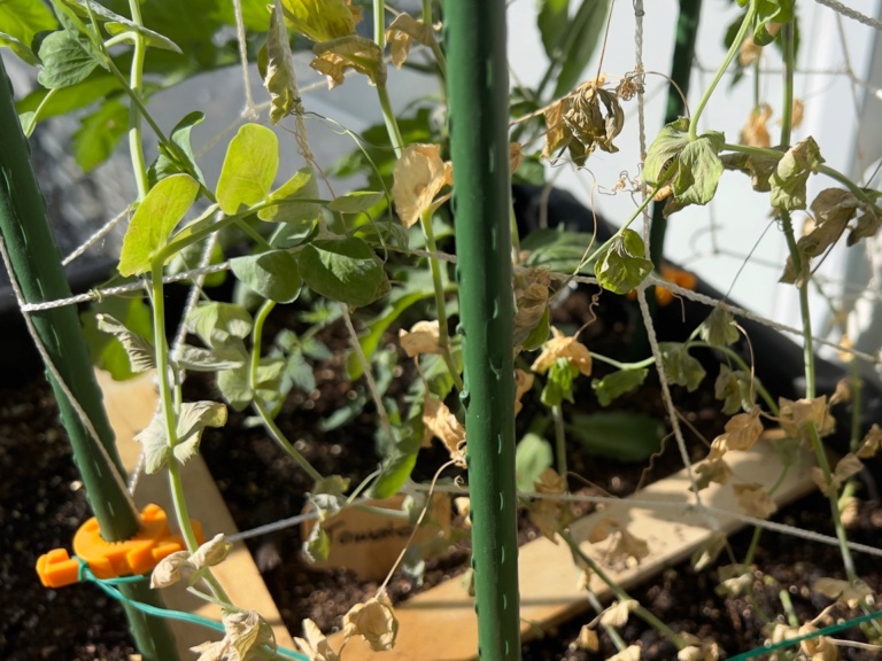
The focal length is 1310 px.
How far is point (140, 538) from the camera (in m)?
0.456
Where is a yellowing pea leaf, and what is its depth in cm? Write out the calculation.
Position in the image: (155, 223)
Edges: (121, 274), (186, 175)
Size in the image = √((186 − 121)² + (274 − 175)²) = 118 px
Physical size ≈ 3.4 cm
Distance from the camera = focal length × physical size / size in the image = 1310 × 3.4 / 118 = 37.7 cm
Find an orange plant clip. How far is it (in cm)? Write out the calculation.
Position in the image: (114, 552)
Edges: (37, 572), (199, 527)
Size in the image = √((199 − 37)² + (572 − 527)²) = 168 px
Physical size ≈ 5.8 cm
Distance from the camera = focal length × physical size / size in the image = 1310 × 5.8 / 168 = 45.2 cm
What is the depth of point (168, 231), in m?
0.377
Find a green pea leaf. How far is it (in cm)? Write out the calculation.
Position in the image: (619, 434)
Edges: (569, 429), (662, 438)
Size in the image = √((662 − 569)² + (438 − 429)²) = 93 px
Physical size ≈ 4.4 cm
Distance from the camera = focal length × physical size / size in the image = 1310 × 4.4 / 93 = 62.0 cm
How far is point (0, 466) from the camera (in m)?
0.607
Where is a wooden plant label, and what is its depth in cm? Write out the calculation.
Position in the image: (364, 538)
Edges: (303, 541), (424, 526)
Size in the image = √((424 − 303)² + (541 − 526)²) = 122 px
Physical size ≈ 5.1 cm
Distance from the camera = focal length × physical size / size in the image = 1310 × 5.1 / 122 = 54.8 cm
